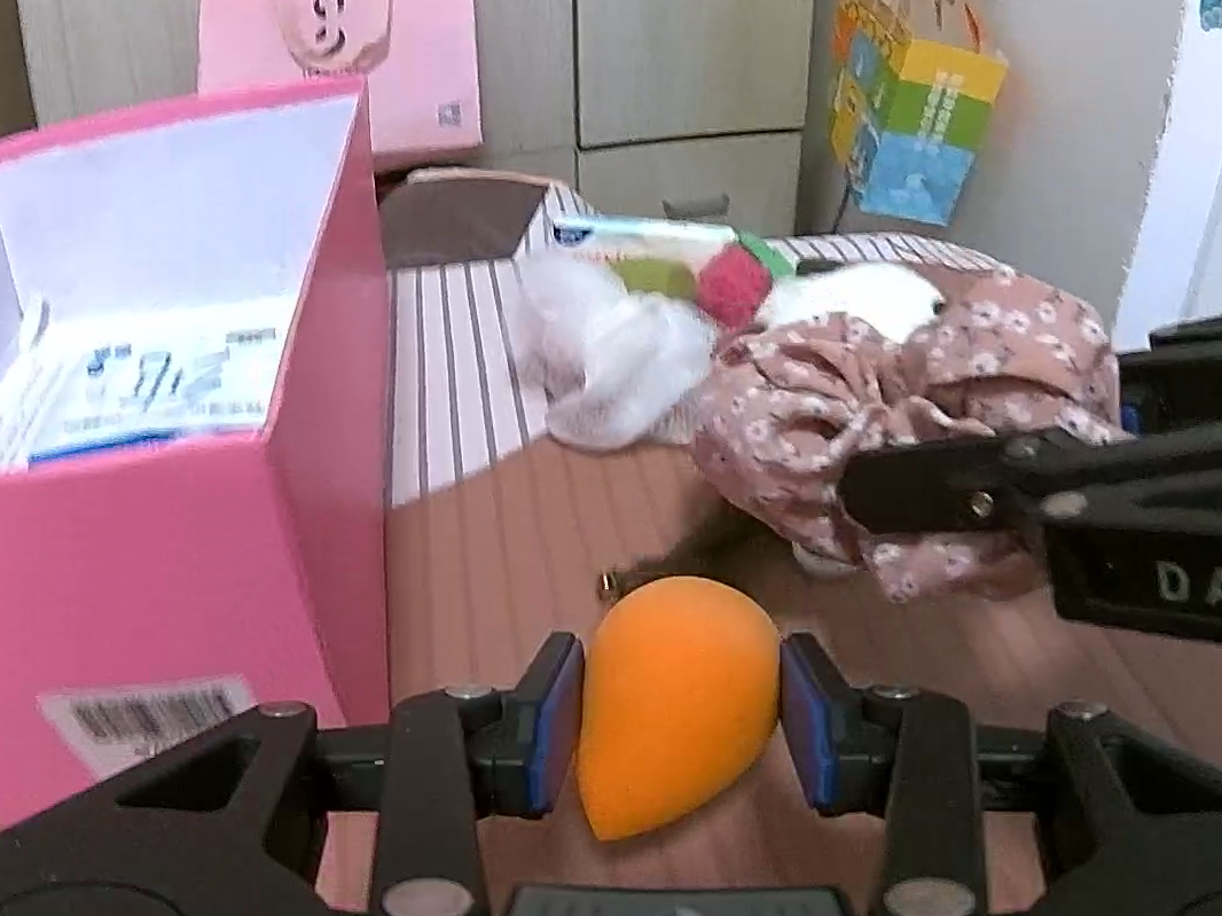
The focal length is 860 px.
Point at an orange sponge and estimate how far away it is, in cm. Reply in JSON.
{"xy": [679, 706], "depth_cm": 14.3}
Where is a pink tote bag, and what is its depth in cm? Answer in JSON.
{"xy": [386, 13], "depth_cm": 81.3}
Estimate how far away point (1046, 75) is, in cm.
71.1
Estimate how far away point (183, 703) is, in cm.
14.4
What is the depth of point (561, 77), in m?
1.040
